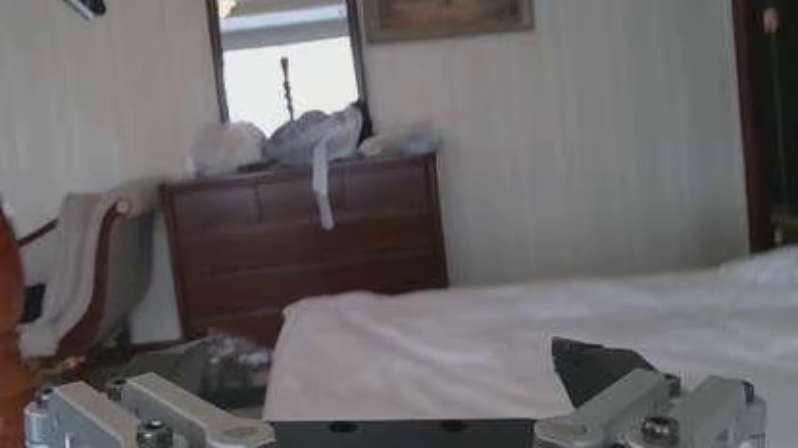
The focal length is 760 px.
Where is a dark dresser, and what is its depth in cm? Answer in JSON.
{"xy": [250, 247], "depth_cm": 320.8}
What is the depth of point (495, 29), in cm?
364.7
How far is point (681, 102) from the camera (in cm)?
370.3
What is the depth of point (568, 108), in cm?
369.5
